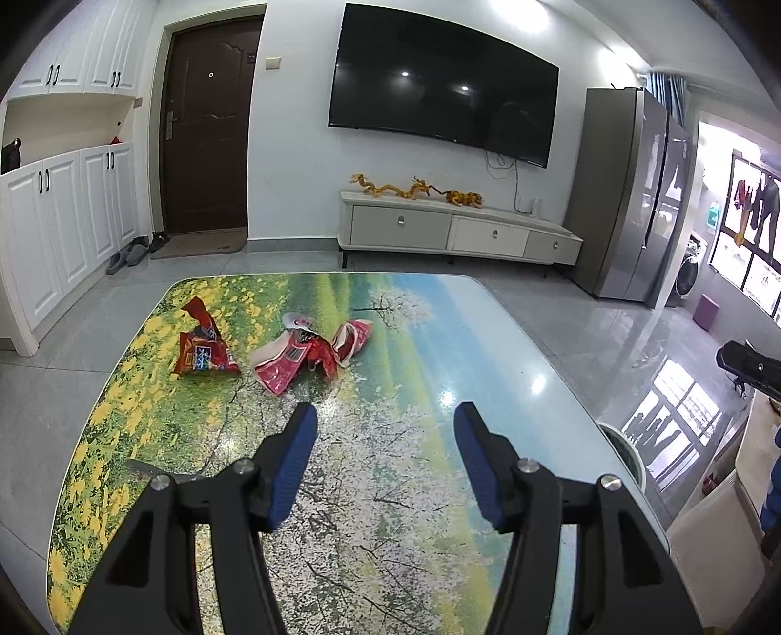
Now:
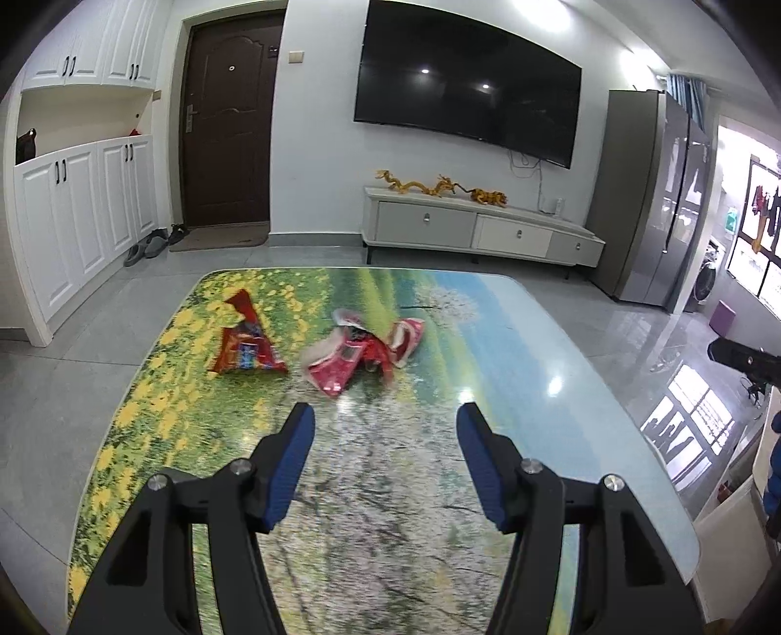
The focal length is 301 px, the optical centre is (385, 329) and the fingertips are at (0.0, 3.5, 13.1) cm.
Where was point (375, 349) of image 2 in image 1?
[320, 350]
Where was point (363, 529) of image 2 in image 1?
[296, 517]
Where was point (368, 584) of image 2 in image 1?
[297, 569]
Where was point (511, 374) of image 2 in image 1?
[461, 373]
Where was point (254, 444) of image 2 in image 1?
[207, 439]
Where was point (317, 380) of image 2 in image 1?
[263, 380]
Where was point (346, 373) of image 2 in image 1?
[291, 373]
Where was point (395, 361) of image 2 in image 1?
[339, 361]
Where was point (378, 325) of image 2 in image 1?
[328, 327]
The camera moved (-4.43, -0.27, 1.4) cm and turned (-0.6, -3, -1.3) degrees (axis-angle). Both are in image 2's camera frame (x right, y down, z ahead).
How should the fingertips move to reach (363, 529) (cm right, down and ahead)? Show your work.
Match in image 1: (296, 517)
Lens distortion: too large to triangulate
Depth by eye ≈ 17.4 cm
Right of the camera ≈ -1.5 cm
Down from the camera ≈ 13.9 cm
Offset = (right, down, depth) − fingertips = (-1.5, 13.9, 17.4) − (0.0, 3.5, 13.1) = (-1.5, 10.4, 4.3) cm
Would the fingertips close on that exact spot? no
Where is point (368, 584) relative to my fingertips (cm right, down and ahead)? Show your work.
Match in image 1: (297, 569)
Lens distortion: too large to triangulate
Depth by eye ≈ 14.0 cm
Right of the camera ≈ -1.1 cm
Down from the camera ≈ 16.4 cm
Offset = (right, down, depth) − fingertips = (-1.1, 16.4, 14.0) − (0.0, 3.5, 13.1) = (-1.1, 12.9, 0.9) cm
Would the fingertips close on that exact spot? no
